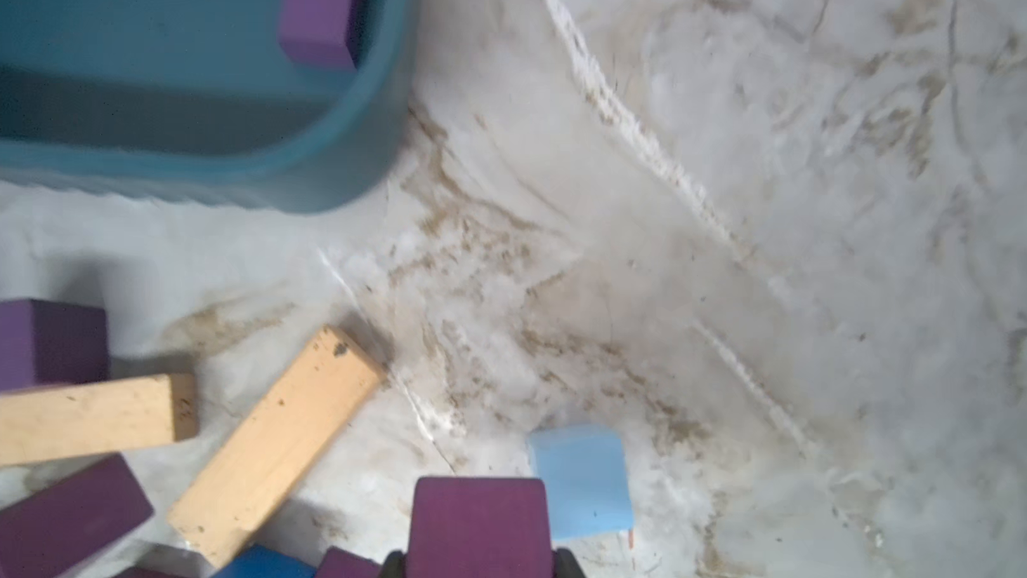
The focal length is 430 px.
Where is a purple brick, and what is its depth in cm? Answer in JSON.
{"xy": [55, 529], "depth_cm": 15.4}
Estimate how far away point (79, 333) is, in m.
0.165
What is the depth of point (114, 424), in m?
0.161
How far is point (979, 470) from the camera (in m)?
0.172
